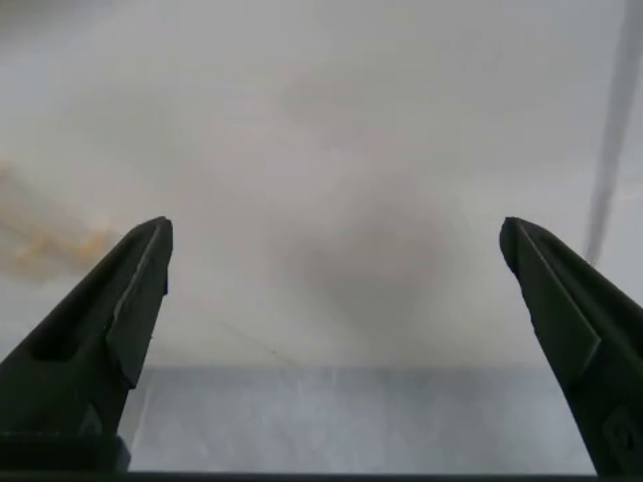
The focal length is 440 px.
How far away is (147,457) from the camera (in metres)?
0.915

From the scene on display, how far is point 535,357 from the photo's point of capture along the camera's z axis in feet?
1.299

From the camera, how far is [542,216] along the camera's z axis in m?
0.215

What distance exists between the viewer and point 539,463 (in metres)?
0.641
